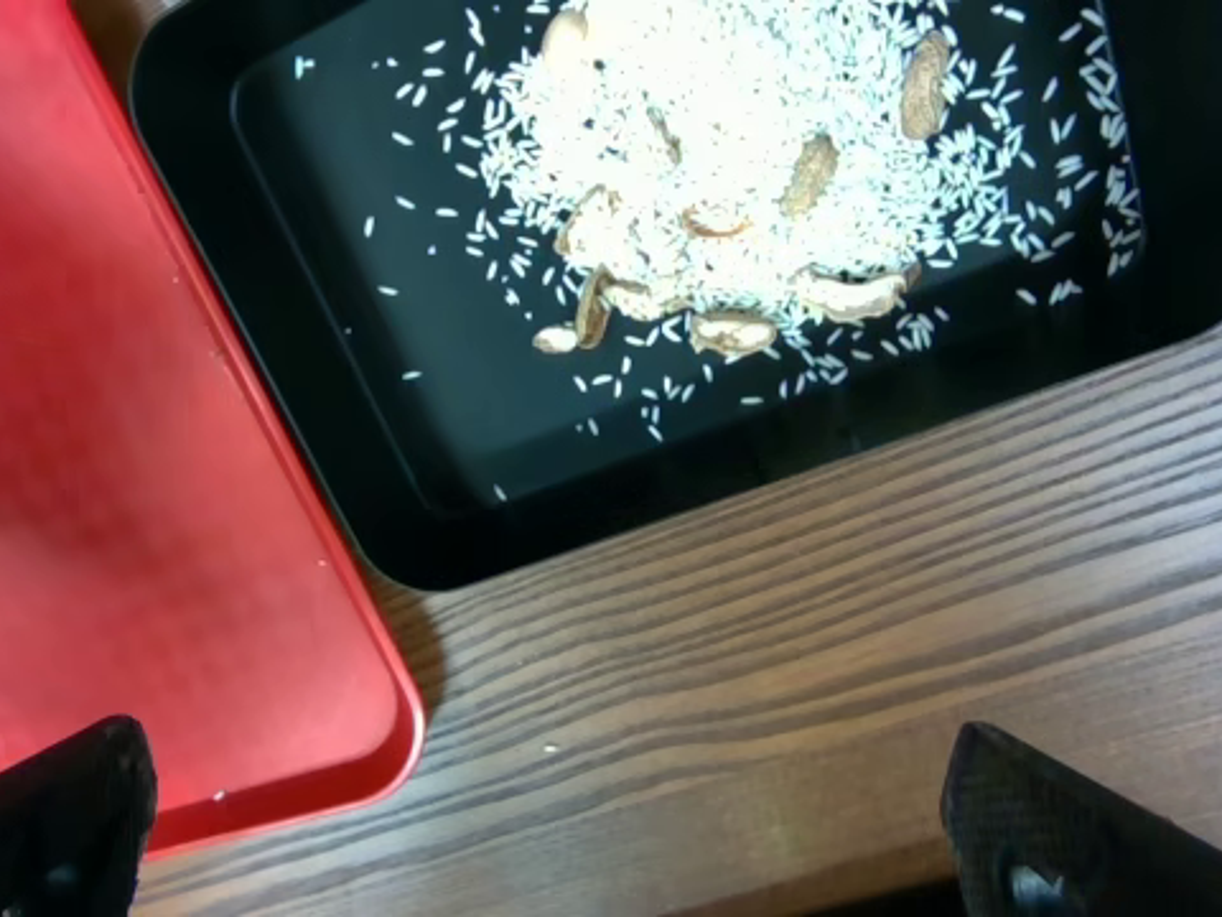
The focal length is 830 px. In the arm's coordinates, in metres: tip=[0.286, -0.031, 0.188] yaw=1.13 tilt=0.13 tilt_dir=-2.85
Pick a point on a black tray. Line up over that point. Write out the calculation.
Black tray: at (467, 485)
Where the gripper would land: (603, 374)
Error right in the image ≈ -0.048 m
Error up in the image ≈ -0.043 m
Image right, in the arm's axes = (cos(yaw), sin(yaw)) = (cos(1.13), sin(1.13)) = (0.427, 0.904)
Image up, in the arm's axes = (-sin(yaw), cos(yaw)) = (-0.904, 0.427)
Move = error right × image right + error up × image up = -0.048 × (0.427, 0.904) + (-0.043) × (-0.904, 0.427) = (0.018, -0.062) m
Goal = tip + move = (0.286, -0.031) + (0.018, -0.062) = (0.304, -0.093) m
Distance to move = √(0.018² + (-0.062)²) = 0.065 m
Lined up before the move (within 0.02 m)? 0.065 ≥ 0.02, so no
